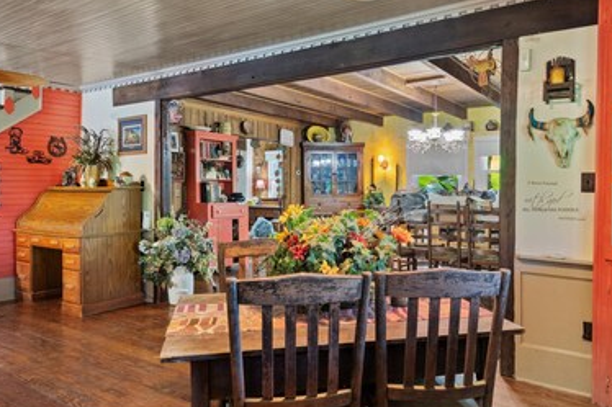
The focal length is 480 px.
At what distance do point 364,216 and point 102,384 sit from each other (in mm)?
2217

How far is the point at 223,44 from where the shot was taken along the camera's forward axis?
14.6 ft

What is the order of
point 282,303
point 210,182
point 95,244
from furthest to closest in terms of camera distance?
point 210,182 > point 95,244 > point 282,303

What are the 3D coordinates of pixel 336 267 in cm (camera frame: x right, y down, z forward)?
(13, 28, 206)

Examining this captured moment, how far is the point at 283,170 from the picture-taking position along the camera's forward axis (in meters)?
8.19

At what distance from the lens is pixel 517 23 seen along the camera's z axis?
10.4 ft

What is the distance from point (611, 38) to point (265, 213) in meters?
5.59

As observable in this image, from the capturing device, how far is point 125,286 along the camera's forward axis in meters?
5.30

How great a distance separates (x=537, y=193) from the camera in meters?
3.10

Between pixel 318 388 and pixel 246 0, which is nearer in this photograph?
pixel 318 388

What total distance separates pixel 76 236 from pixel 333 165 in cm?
474

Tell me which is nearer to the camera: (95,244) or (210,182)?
(95,244)

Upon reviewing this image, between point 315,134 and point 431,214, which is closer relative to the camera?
point 431,214

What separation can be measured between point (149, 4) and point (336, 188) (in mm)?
5543

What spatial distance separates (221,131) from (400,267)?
134 inches

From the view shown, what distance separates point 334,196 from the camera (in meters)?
8.55

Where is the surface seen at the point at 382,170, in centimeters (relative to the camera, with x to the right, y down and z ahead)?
(151, -65, 938)

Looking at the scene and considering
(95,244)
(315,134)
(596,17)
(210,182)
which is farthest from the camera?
(315,134)

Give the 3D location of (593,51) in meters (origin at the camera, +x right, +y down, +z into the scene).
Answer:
(1.76, -0.93, 2.88)

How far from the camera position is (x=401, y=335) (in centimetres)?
178

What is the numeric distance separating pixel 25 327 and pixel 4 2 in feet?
9.33

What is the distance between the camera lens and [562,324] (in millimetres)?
3036

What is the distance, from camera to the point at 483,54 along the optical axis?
5135mm
